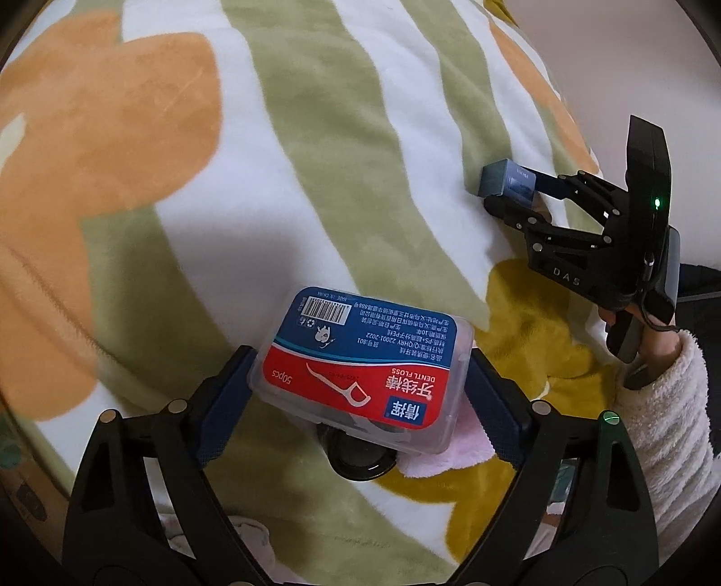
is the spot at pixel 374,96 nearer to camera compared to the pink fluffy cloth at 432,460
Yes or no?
no

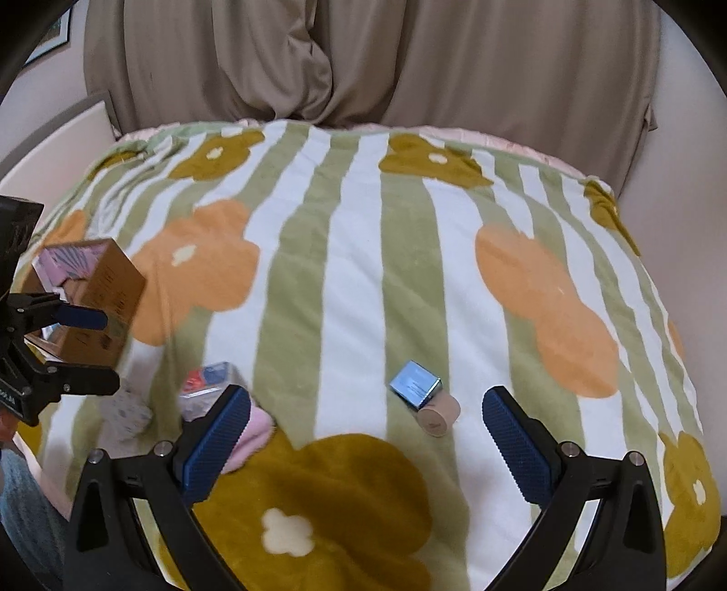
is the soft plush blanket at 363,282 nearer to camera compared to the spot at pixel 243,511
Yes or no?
no

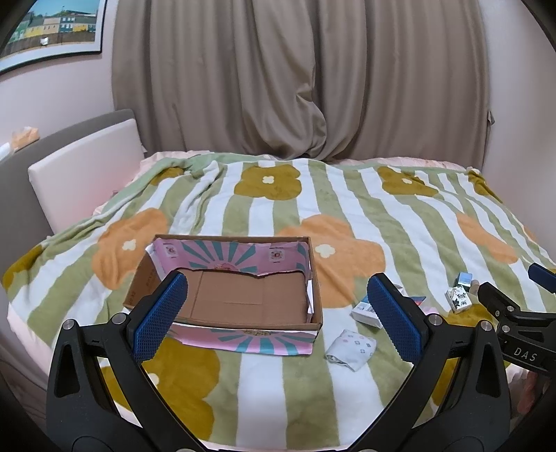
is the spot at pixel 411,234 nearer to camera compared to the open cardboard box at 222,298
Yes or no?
no

